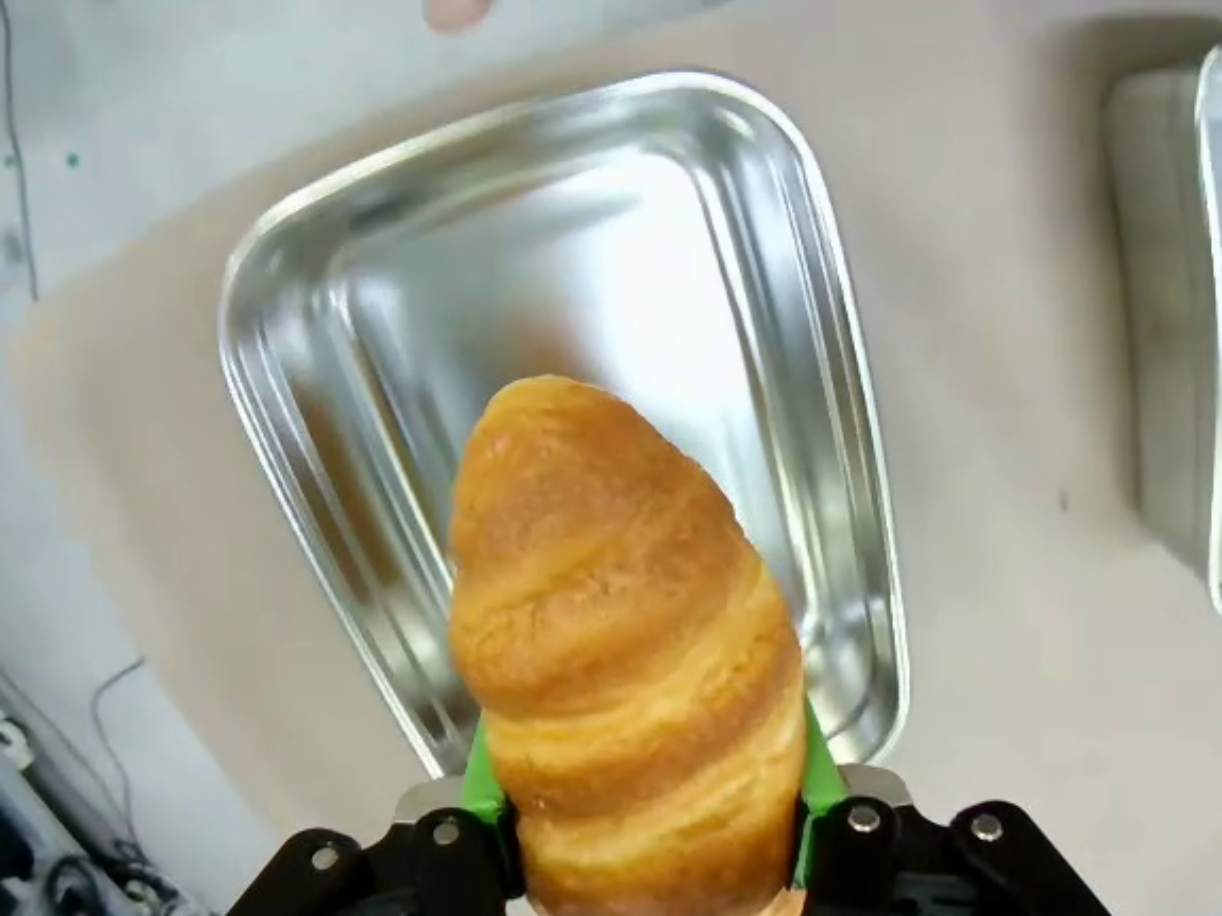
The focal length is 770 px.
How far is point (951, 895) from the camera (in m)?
0.091
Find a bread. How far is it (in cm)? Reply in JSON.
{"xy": [621, 638], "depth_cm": 9.8}
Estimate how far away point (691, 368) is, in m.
0.207
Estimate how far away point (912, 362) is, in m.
0.211
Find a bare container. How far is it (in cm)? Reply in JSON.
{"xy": [366, 319], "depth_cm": 19.4}
